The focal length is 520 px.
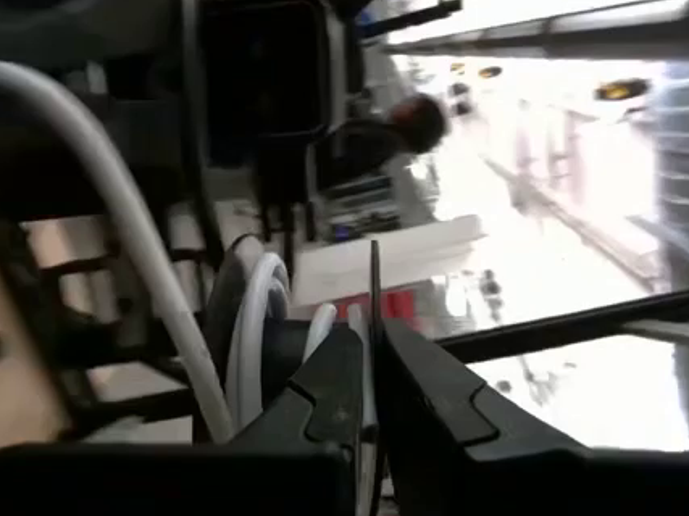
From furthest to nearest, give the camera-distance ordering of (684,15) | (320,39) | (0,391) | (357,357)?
(684,15) > (0,391) > (320,39) > (357,357)

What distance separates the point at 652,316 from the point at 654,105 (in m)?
2.25

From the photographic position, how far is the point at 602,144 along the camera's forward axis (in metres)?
3.77

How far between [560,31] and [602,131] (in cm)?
137.4

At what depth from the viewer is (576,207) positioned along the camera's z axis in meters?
4.22

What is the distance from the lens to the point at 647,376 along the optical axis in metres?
3.69

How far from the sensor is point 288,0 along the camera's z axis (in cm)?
17.4

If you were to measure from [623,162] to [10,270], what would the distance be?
371.6 cm

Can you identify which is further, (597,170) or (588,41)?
(597,170)

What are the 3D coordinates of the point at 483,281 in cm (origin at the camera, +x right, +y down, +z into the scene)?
(144.1, 24.6, 557.7)

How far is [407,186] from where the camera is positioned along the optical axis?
5.75 meters

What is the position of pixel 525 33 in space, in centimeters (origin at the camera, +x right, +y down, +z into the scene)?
(105.0, -131.5, 308.6)

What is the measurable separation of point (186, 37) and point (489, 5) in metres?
4.99

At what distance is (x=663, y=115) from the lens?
2.47 meters

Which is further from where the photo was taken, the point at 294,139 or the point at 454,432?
the point at 294,139

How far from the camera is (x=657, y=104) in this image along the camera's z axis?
251.0 centimetres

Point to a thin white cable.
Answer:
(123, 213)

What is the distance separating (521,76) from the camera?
4.71m
